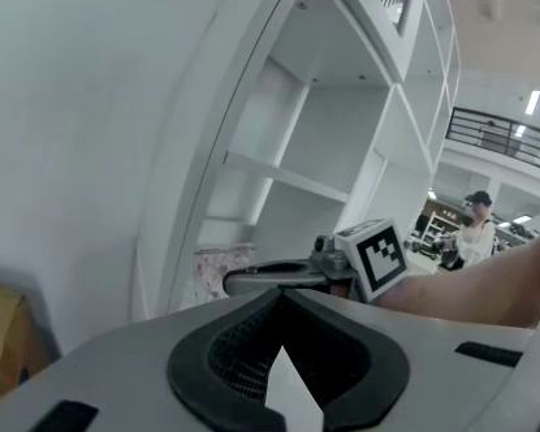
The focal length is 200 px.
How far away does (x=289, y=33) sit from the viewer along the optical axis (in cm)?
25.2

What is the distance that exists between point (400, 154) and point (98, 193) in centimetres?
98.3

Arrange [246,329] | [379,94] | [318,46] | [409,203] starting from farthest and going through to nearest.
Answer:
[409,203], [379,94], [318,46], [246,329]

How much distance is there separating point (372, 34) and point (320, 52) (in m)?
0.105

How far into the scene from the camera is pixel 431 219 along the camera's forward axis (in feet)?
15.256

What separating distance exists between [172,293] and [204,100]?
21.6 centimetres

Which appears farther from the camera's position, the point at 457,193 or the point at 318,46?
the point at 457,193

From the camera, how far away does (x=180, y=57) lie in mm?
281

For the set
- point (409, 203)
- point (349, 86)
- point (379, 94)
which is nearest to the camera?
point (379, 94)

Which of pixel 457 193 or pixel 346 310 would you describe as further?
pixel 457 193

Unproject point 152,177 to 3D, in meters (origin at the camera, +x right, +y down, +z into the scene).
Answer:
(-0.223, -0.069, 0.339)

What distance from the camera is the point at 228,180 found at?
1.523 ft

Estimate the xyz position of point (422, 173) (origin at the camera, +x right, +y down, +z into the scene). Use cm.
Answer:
(72.6, -18.8, 77.9)

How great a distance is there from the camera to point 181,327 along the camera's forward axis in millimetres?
68

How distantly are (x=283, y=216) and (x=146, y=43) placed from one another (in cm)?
45.7

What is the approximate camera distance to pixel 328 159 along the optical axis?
390mm

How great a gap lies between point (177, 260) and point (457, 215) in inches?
256.17

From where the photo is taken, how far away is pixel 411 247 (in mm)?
1560

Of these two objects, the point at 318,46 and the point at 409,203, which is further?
the point at 409,203

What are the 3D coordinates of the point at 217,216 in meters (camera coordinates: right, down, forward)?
(-0.131, 0.003, 0.491)

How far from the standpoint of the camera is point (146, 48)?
243 millimetres

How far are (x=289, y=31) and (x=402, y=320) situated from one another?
39.9 centimetres

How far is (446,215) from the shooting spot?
14.214 ft
